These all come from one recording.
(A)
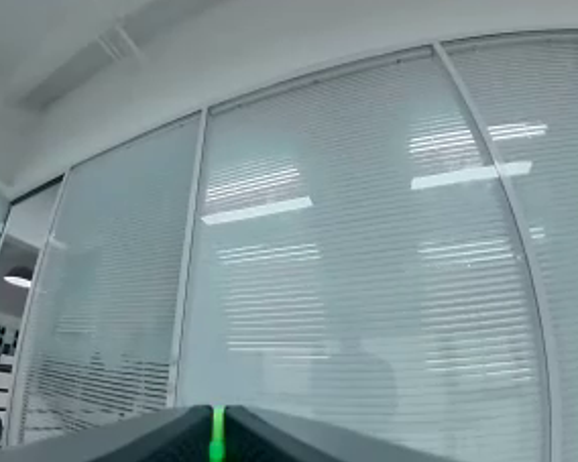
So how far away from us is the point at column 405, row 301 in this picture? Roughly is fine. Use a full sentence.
From the lens, the point at column 405, row 301 is about 85 centimeters away.
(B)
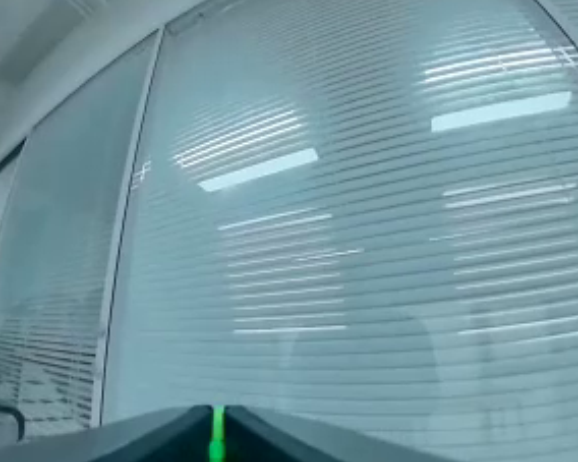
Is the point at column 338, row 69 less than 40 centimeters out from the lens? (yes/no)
No.
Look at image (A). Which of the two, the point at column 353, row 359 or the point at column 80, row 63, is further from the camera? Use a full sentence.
Seen from the camera, of the point at column 353, row 359 and the point at column 80, row 63 the further one is the point at column 80, row 63.
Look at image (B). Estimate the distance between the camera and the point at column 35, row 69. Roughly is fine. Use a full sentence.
The point at column 35, row 69 has a depth from the camera of 182 centimeters.
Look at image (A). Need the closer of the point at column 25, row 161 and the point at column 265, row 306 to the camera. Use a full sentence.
Between the point at column 265, row 306 and the point at column 25, row 161, the nearer to the camera turns out to be the point at column 265, row 306.
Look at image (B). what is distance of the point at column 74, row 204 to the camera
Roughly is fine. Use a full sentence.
The photo places the point at column 74, row 204 at a depth of 84 centimeters.
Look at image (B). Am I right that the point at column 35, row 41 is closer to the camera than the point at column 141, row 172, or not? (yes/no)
No.
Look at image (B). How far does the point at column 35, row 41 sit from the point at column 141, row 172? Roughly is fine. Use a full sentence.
The straight-line distance between the point at column 141, row 172 and the point at column 35, row 41 is 222 centimeters.
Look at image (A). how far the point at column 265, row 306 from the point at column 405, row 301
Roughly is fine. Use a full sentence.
The distance of the point at column 265, row 306 from the point at column 405, row 301 is about 41 centimeters.
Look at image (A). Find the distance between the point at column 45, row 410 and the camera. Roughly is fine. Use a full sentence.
The depth of the point at column 45, row 410 is 92 centimeters.
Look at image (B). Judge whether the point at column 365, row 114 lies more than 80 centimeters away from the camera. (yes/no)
No.
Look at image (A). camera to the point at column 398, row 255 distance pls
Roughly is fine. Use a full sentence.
The camera's distance to the point at column 398, row 255 comes out to 91 centimeters.
